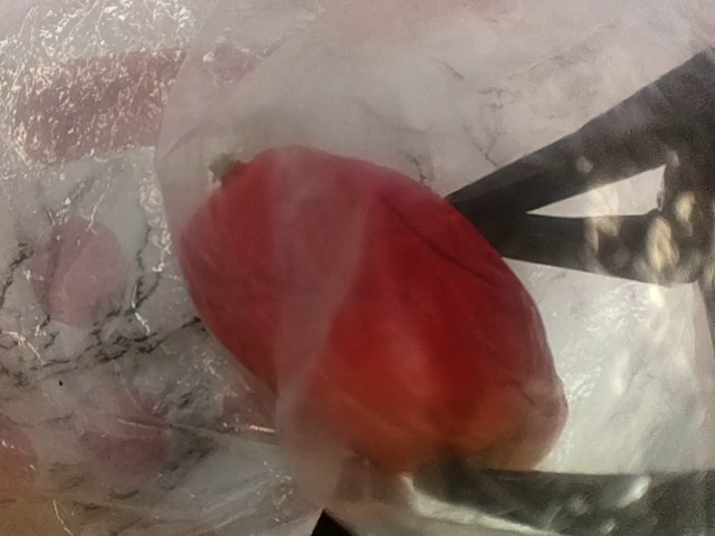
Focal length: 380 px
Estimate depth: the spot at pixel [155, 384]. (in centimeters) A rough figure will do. 8 centimeters.
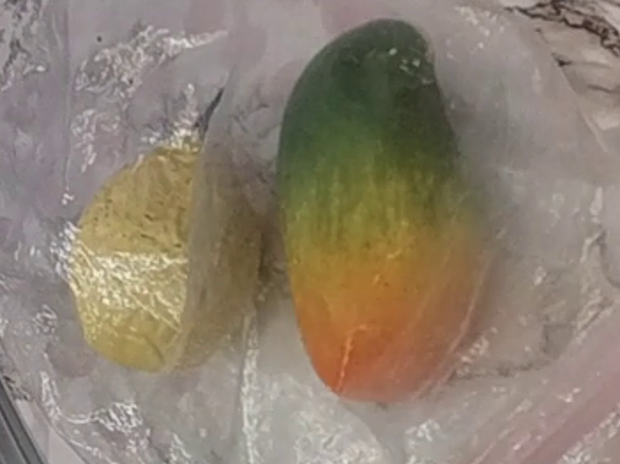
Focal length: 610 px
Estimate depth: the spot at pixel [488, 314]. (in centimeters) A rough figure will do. 19 centimeters.
